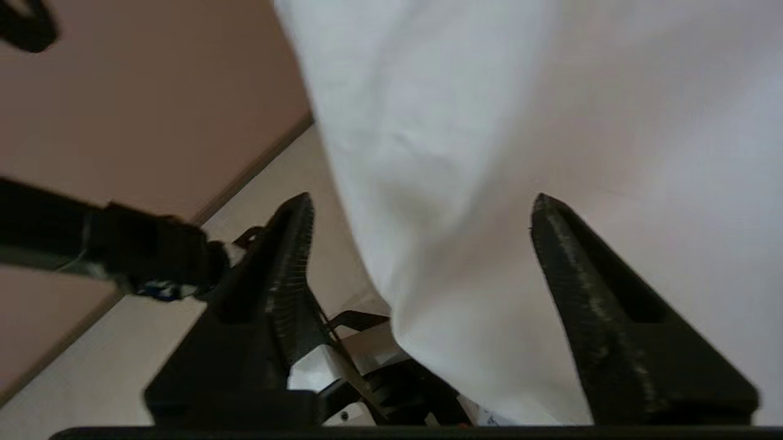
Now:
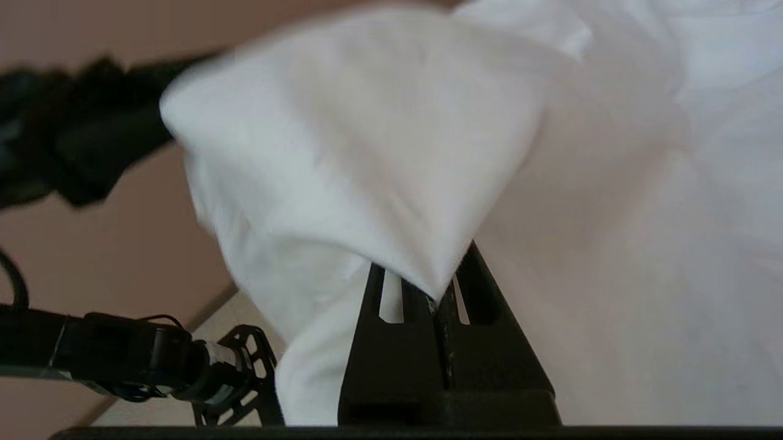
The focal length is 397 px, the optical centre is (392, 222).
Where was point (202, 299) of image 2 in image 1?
[201, 203]
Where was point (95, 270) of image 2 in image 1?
[85, 168]
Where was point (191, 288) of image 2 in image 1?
[189, 191]
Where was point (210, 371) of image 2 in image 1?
[232, 273]
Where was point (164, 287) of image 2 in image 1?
[161, 189]
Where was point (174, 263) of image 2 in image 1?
[169, 163]
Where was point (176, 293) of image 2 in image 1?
[174, 196]
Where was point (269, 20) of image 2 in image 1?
out of view
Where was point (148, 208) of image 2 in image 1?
[137, 101]
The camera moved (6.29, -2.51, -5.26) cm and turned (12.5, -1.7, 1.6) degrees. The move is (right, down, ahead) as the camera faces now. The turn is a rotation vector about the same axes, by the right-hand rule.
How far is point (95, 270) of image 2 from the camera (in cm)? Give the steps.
Match in image 1: (85, 168)
Lens distortion: small
With the camera's turn undone = (85, 168) rotated by (-12.5, 1.7, -1.6) degrees = (104, 263)
Parallax in x = 104 - 95 = 9 px, too small to triangulate
Depth by eye ≈ 102.9 cm
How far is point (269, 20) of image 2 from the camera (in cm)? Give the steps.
Match in image 1: out of view, so can't triangulate
Depth by eye ≈ 91.5 cm
